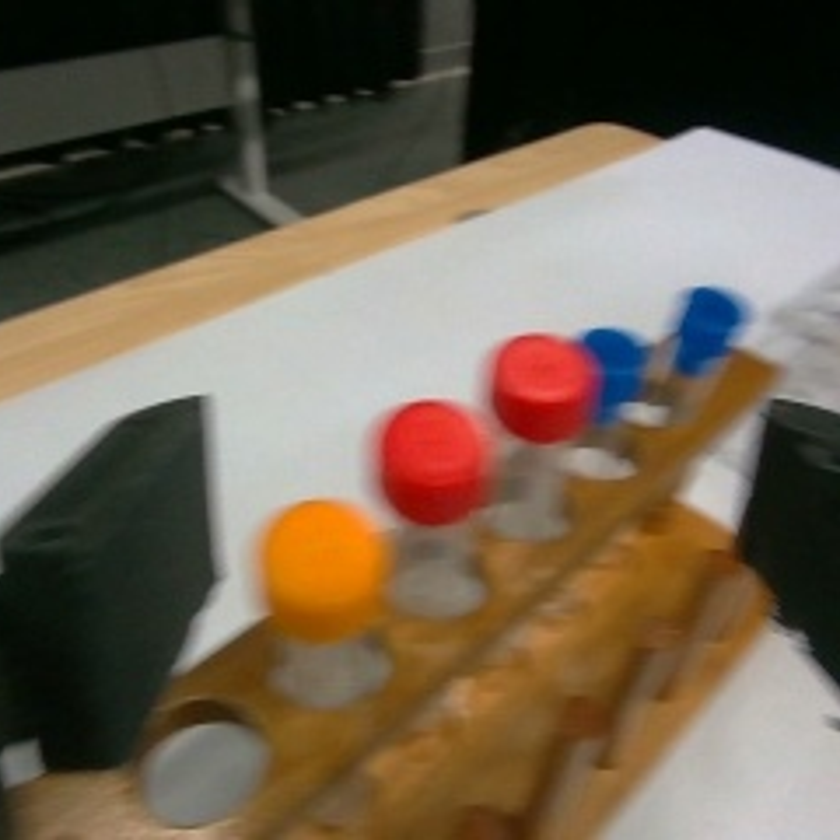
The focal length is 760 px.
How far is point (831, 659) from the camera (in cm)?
7.8
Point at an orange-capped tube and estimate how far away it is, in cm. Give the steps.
Position in the image: (323, 554)
Edges: (267, 603), (383, 603)
Size in pixels = 383 − 267 = 116 px
Actual size ≈ 1.8 cm
Depth = focal length × actual size / size in pixels = 760 × 1.8 / 116 = 11.8 cm
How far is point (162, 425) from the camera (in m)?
0.084
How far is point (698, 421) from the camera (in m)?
0.210
